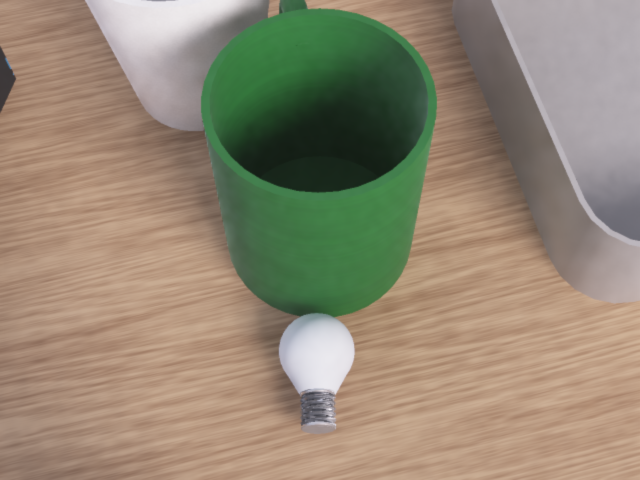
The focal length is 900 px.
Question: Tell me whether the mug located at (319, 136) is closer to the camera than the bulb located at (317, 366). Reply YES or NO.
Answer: NO

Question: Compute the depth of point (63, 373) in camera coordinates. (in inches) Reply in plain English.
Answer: Looks like 14.5 inches.

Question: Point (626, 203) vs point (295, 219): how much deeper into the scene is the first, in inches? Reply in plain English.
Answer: About 3.8 inches further away.

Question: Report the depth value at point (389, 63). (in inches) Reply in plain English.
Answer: That's 13.2 inches.

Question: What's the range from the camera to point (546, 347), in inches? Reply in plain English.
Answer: Looks like 14.7 inches.

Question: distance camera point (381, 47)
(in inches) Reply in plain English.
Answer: I'd estimate 13.1 inches.

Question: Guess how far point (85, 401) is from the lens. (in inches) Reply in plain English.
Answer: 14.3 inches, roughly.

